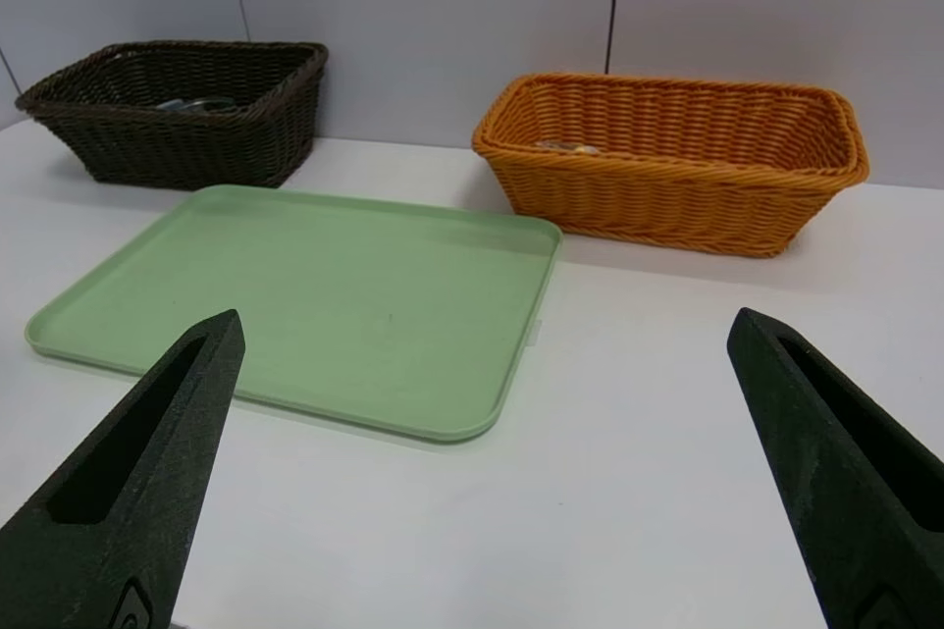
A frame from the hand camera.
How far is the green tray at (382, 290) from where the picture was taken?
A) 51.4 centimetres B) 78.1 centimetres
A)
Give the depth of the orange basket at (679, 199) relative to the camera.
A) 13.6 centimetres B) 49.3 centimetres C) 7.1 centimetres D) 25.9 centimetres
B)
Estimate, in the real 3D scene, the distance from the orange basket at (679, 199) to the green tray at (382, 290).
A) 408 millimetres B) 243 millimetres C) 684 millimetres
B)
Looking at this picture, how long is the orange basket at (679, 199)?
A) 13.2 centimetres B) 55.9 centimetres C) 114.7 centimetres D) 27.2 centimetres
D)
